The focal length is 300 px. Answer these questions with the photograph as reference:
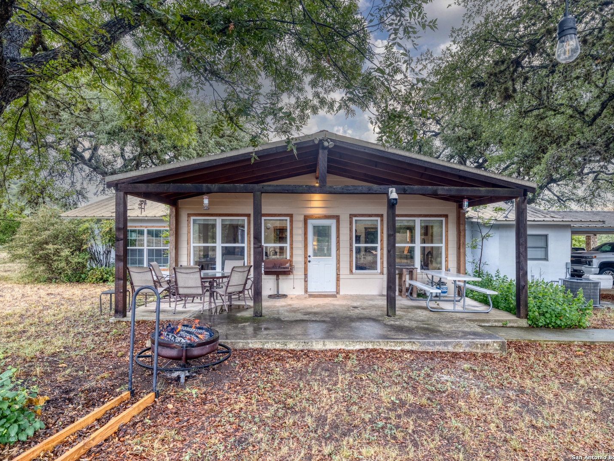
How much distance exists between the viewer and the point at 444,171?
5.27 meters

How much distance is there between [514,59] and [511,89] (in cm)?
71

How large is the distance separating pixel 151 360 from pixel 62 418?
1264 millimetres

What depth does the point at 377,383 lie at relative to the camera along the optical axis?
3.31 meters

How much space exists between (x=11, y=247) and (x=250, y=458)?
545 inches

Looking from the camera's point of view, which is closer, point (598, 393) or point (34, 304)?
point (598, 393)

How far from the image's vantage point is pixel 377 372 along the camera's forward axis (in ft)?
11.7

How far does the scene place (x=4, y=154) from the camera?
5470mm

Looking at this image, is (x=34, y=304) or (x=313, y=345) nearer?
(x=313, y=345)

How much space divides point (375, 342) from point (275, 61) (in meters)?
4.45

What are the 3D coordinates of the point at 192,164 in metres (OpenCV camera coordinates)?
(-1.86, -1.08, 5.01)

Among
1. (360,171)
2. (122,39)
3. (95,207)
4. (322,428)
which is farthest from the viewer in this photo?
(95,207)

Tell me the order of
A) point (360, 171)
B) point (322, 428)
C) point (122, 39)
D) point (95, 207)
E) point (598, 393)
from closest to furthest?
1. point (322, 428)
2. point (598, 393)
3. point (122, 39)
4. point (360, 171)
5. point (95, 207)

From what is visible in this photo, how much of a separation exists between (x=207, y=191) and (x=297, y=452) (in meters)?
4.02

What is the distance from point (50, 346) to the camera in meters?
4.49

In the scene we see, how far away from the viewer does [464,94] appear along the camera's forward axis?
323 inches

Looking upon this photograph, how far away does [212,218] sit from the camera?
749 centimetres

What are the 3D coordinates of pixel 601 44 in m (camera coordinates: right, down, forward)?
(6.34, -4.00, 6.24)

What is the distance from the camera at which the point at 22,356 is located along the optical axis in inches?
160

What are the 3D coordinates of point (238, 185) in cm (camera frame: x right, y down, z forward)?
(-116, -76, 519)

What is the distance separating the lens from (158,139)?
12222 mm

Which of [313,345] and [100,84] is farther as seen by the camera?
[100,84]

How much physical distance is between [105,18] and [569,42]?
640cm
